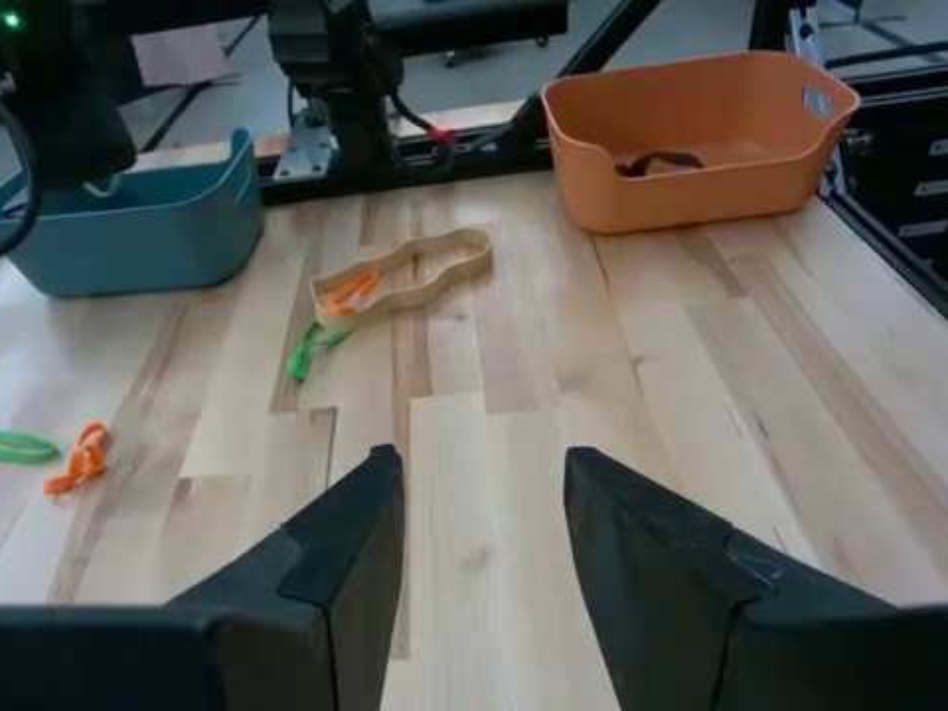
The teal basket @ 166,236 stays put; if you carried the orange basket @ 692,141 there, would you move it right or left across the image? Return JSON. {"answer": "left"}
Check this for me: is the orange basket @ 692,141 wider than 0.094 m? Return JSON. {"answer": true}
